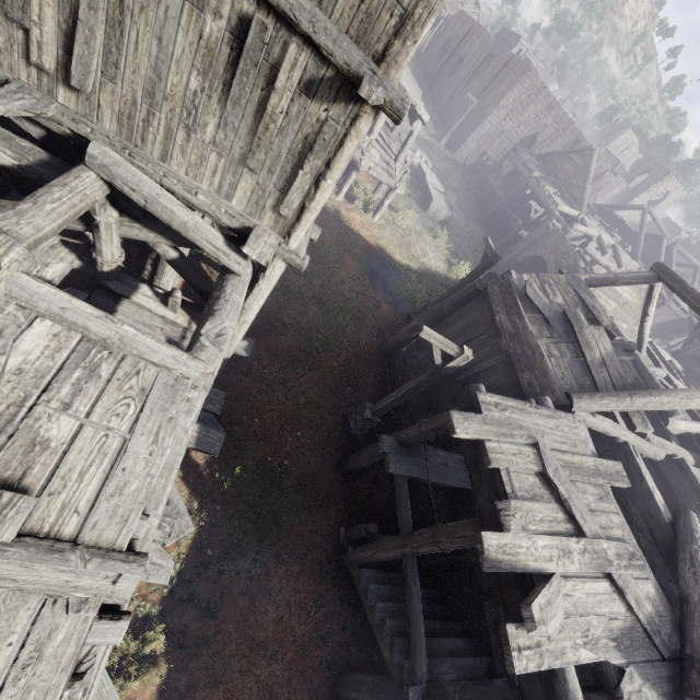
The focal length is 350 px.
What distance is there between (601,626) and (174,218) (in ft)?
28.1

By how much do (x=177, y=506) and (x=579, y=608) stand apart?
256 inches

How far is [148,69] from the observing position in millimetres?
4438

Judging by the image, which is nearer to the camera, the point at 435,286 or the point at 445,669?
the point at 445,669

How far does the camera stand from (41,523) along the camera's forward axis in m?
2.98

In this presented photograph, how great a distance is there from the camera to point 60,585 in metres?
2.83

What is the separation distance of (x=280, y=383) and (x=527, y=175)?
27.8 m

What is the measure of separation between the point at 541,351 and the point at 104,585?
9.27 metres

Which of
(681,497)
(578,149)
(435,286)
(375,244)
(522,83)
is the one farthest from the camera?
(522,83)

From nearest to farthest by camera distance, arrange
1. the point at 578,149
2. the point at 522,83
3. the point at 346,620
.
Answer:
the point at 346,620
the point at 578,149
the point at 522,83

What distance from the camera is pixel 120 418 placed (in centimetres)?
375

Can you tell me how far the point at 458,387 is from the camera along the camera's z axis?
10.6 m

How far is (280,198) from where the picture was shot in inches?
221

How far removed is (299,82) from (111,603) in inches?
237

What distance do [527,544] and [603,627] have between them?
145 cm

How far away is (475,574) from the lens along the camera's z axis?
8.12 meters

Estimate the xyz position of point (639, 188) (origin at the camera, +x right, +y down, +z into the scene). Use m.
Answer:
(44.74, -24.95, 54.12)

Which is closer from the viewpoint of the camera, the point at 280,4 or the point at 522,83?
the point at 280,4

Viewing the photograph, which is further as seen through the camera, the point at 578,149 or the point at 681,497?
the point at 578,149

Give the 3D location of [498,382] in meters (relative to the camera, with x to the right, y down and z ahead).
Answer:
(4.04, 0.88, 9.55)

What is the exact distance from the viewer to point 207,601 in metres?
6.96

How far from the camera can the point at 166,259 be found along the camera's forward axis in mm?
6633

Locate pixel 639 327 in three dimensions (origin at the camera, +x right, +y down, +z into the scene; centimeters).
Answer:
(1080, -84, 1307)
